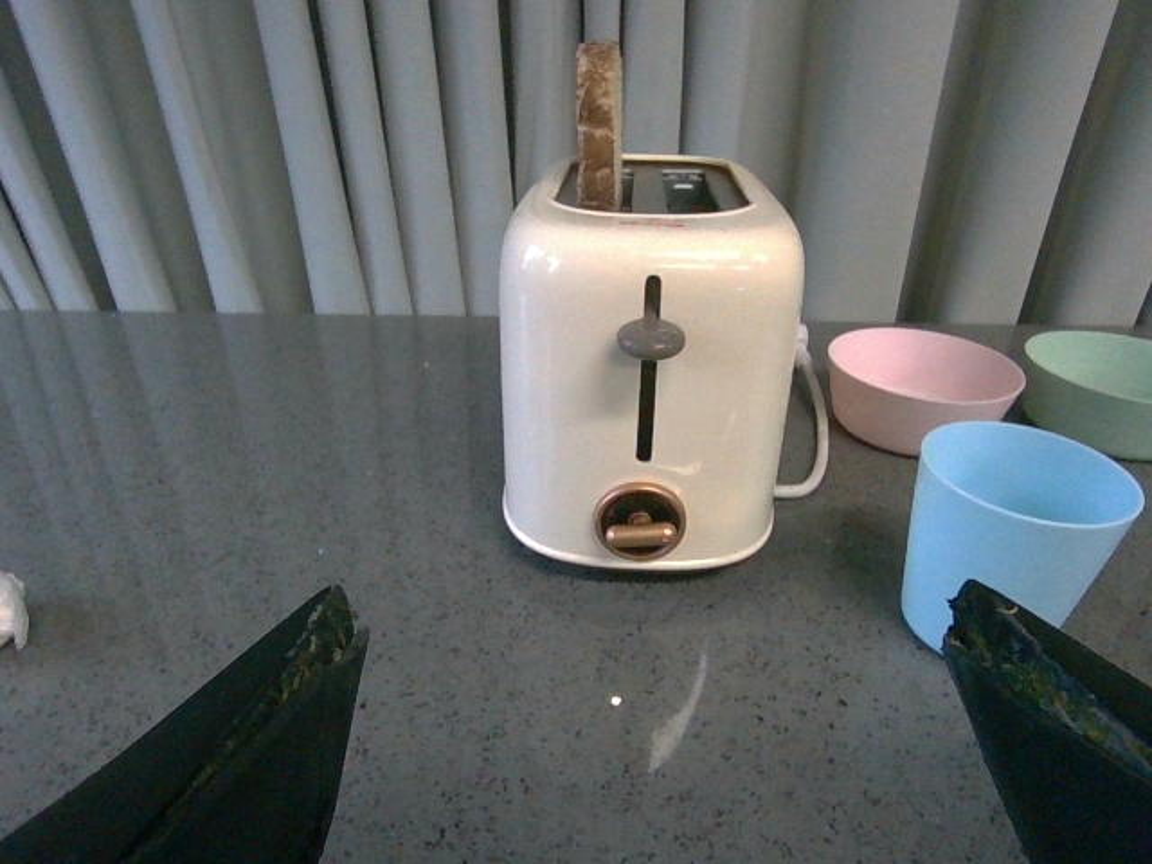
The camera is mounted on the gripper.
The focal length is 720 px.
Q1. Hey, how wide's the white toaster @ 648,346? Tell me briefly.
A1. Approximately 11.3 centimetres.

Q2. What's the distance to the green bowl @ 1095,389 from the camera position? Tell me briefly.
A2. Roughly 42.7 centimetres.

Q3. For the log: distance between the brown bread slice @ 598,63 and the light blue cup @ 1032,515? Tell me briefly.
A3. Looks like 26.6 centimetres.

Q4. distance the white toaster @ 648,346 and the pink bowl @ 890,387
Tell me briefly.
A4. That's roughly 33.7 centimetres.

